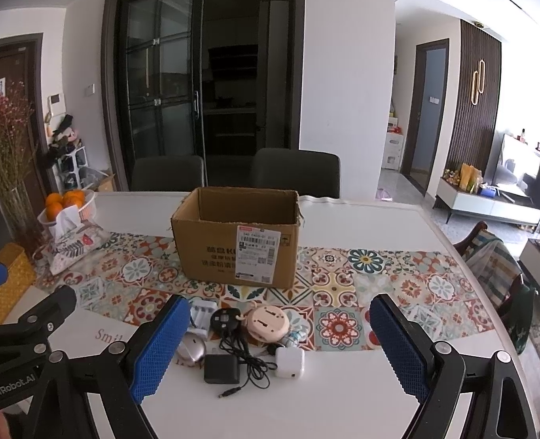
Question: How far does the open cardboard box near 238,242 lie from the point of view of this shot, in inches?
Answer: Close to 16.7 in.

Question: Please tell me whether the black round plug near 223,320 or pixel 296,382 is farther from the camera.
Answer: I think the black round plug near 223,320.

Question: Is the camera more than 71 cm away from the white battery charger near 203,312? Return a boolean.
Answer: False

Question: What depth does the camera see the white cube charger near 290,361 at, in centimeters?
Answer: I'd estimate 31.5 cm.

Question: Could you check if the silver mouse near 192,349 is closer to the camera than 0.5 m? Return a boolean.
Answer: True

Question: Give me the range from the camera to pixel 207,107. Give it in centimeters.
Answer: Maybe 316.4 cm.

